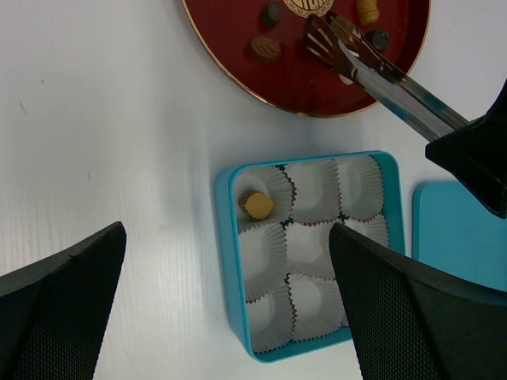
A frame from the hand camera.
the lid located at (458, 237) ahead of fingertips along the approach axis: 15 cm
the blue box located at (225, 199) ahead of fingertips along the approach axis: 11 cm
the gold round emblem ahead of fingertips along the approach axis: 31 cm
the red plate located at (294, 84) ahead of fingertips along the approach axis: 24 cm
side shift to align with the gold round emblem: right by 8 cm
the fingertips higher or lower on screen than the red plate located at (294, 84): lower
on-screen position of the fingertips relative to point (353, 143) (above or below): below
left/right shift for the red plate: right by 7 cm
